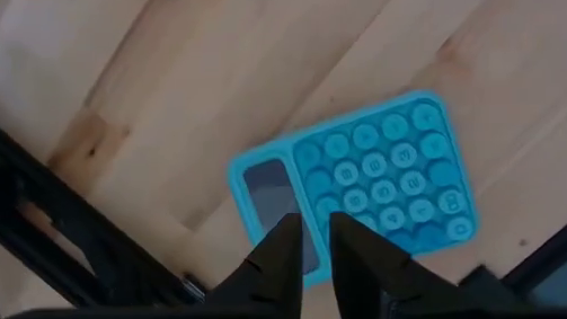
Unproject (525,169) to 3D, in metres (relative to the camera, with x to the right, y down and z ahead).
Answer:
(0.170, 0.007, 0.257)

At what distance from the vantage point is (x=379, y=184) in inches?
9.67

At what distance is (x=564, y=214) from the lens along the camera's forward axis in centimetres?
26.0

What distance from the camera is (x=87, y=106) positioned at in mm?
290

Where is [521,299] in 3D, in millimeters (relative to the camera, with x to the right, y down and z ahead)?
(177, 104, 270)

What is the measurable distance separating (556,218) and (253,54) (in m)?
0.247

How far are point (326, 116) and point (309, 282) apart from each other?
0.416ft

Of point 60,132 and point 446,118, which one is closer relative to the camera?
point 446,118

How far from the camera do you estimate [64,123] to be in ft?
0.970

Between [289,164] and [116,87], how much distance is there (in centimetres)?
15.0

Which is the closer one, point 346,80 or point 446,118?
point 446,118

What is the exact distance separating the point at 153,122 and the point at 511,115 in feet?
0.854

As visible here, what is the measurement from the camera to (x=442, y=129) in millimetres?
237

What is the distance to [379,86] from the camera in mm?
259

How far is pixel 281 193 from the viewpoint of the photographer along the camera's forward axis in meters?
0.260

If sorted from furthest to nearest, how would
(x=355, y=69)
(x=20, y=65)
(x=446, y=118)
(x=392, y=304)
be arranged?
(x=20, y=65) > (x=355, y=69) > (x=446, y=118) > (x=392, y=304)

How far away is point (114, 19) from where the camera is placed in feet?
0.899

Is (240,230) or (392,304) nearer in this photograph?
(392,304)

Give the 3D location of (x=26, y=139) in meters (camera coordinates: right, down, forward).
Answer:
(-0.218, -0.017, 0.303)

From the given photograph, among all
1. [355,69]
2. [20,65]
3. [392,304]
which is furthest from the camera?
[20,65]

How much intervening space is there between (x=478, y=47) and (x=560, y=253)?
161 millimetres

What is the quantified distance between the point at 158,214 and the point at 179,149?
0.197ft

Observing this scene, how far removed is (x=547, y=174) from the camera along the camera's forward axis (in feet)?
0.838
